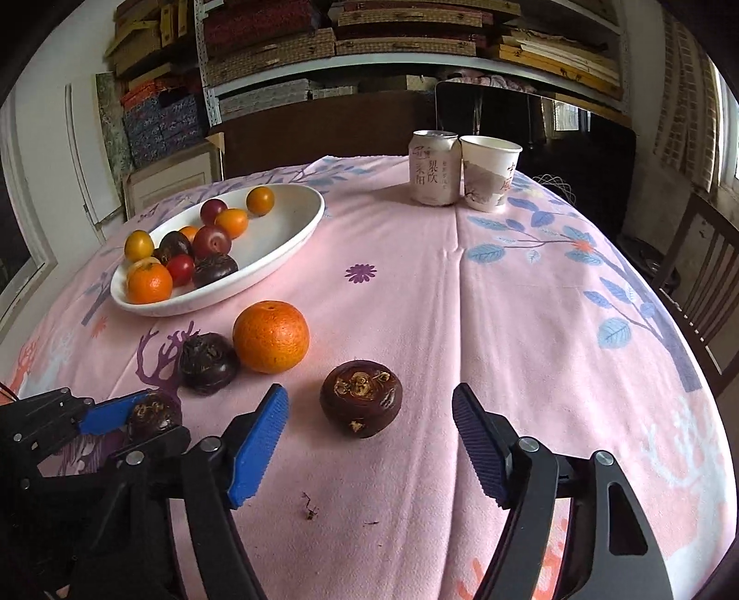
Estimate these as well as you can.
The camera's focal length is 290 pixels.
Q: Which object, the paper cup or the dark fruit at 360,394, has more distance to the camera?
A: paper cup
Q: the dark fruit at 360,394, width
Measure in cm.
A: 3.9
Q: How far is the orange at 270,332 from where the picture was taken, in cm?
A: 14.5
